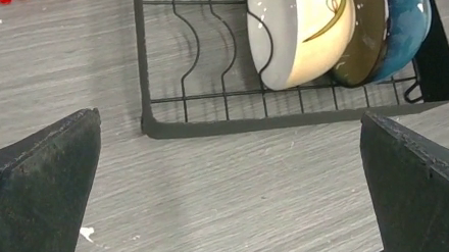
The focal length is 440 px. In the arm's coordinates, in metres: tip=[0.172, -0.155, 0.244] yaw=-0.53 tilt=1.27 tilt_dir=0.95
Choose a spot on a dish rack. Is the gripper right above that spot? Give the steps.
Dish rack: at (205, 95)
Going straight down, the gripper lands at: (148, 196)
Error right in the image ≈ 0.039 m
Error up in the image ≈ 0.082 m
Image right, in the arm's axes = (cos(yaw), sin(yaw)) = (cos(-0.53), sin(-0.53)) = (0.863, -0.506)
Image up, in the arm's axes = (-sin(yaw), cos(yaw)) = (0.506, 0.863)
Move = error right * image right + error up * image up = 0.039 * (0.863, -0.506) + 0.082 * (0.506, 0.863) = (0.075, 0.051) m
Goal = tip + move = (0.172, -0.155) + (0.075, 0.051) = (0.247, -0.104) m
Length of the move = sqrt(0.075^2 + 0.051^2) = 0.091 m
Lined up (within 0.02 m)? 0.091 >= 0.02, so no
